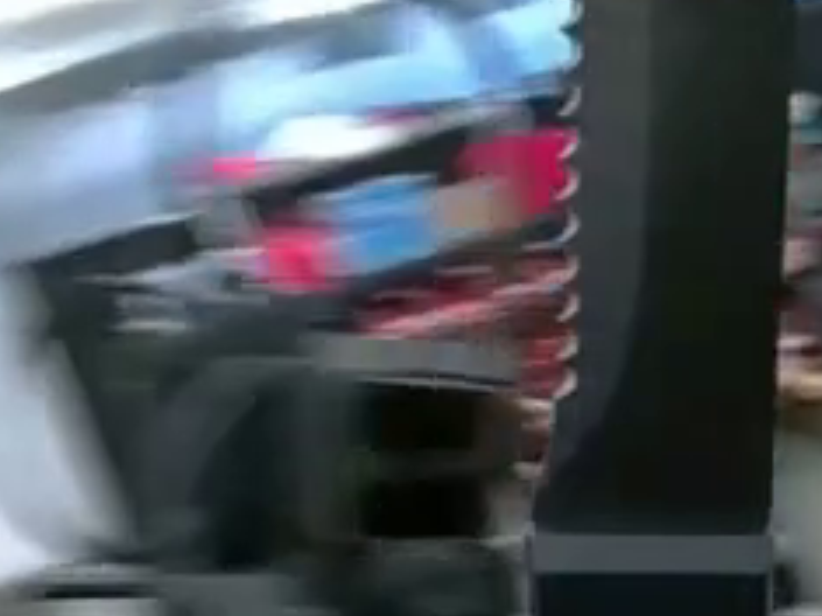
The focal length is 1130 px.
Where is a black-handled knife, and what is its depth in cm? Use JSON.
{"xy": [655, 362], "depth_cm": 8.6}
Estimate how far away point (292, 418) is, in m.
0.325
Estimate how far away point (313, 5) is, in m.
4.071
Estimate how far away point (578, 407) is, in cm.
8.8
